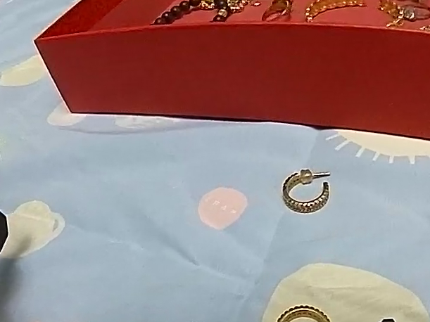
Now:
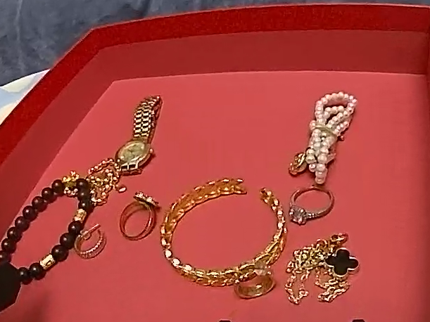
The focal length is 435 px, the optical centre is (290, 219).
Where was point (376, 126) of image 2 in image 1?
out of view
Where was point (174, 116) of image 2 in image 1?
out of view
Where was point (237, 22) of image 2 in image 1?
out of view
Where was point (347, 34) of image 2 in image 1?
out of view
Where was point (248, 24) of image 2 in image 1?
out of view
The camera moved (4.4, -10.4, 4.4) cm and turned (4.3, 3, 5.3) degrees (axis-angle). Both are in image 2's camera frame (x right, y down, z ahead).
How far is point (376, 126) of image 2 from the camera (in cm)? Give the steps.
Match in image 1: out of view, so can't triangulate
Depth by eye ≈ 23.5 cm
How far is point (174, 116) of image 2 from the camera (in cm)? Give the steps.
Match in image 1: out of view, so can't triangulate
Depth by eye ≈ 26.8 cm
